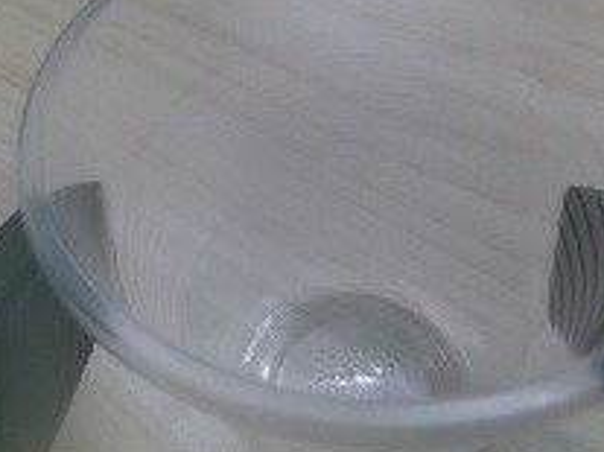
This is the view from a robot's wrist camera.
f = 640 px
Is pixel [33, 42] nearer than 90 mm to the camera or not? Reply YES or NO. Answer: NO
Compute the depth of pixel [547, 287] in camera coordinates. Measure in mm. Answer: Estimated at 122 mm.
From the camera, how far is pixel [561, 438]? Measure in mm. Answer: Roughly 134 mm from the viewpoint.
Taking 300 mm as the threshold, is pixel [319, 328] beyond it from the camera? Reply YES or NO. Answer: NO
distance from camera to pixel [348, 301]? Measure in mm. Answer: Looks like 142 mm.
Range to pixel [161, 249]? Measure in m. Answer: Close to 0.126 m.
